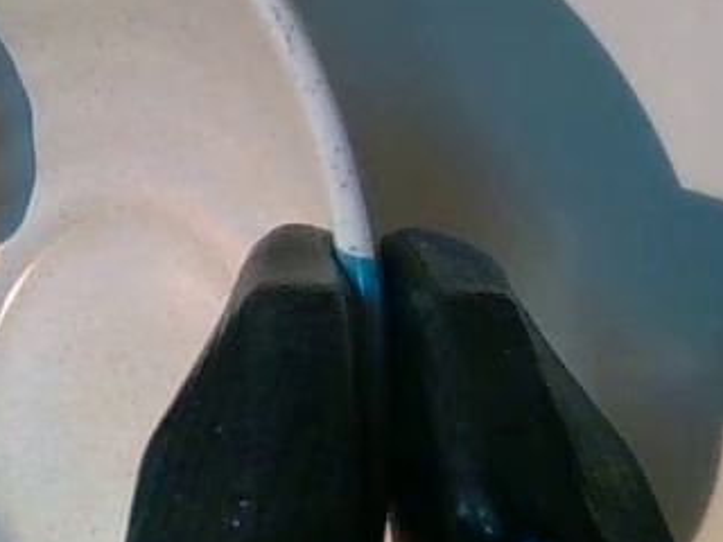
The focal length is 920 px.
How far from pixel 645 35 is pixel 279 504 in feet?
0.345

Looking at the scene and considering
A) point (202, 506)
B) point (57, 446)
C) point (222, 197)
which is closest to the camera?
point (202, 506)

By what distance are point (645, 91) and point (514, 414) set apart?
9.0cm

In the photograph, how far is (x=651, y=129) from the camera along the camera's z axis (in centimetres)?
14.5

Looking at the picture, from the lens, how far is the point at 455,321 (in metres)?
0.076

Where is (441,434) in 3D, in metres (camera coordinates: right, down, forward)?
(0.006, 0.012, 0.069)

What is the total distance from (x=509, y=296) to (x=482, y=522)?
0.88 inches

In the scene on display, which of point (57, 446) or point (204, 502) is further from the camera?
point (57, 446)

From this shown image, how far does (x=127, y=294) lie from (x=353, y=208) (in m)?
0.088

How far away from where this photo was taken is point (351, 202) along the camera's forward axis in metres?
0.088

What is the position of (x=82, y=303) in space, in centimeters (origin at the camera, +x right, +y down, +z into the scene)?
(-5.3, 0.6, 17.1)

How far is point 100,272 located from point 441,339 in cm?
10.9

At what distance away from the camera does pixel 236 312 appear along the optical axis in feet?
0.254

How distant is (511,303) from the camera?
3.13 inches

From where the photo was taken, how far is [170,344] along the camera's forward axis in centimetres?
15.9

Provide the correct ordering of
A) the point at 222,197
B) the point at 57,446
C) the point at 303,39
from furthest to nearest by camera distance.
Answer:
the point at 57,446, the point at 222,197, the point at 303,39

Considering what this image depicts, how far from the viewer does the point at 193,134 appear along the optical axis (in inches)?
5.78

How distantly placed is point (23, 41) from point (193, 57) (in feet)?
0.136

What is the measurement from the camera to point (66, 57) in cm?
15.6

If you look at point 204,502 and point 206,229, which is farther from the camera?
point 206,229

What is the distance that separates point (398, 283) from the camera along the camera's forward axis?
0.084 m

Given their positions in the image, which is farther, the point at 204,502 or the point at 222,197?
the point at 222,197

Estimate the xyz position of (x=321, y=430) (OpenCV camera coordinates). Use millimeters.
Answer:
(-3, 11, 67)
